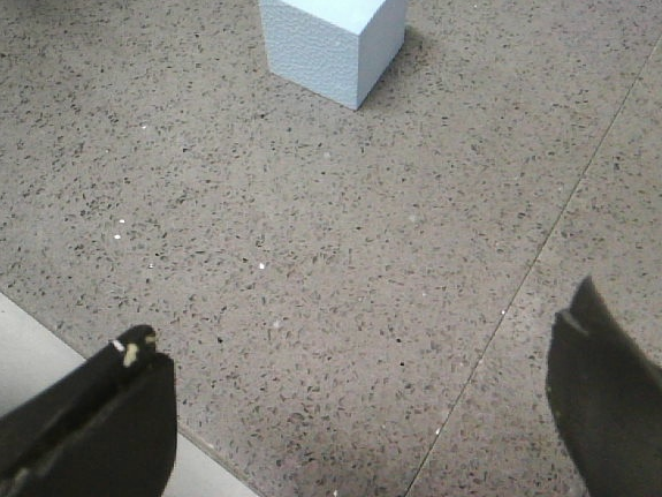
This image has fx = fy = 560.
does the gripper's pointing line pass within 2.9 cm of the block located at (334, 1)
nope

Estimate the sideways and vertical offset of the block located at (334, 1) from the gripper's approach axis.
0.7 cm left; 6.8 cm up

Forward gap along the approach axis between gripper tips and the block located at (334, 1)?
19.9 cm

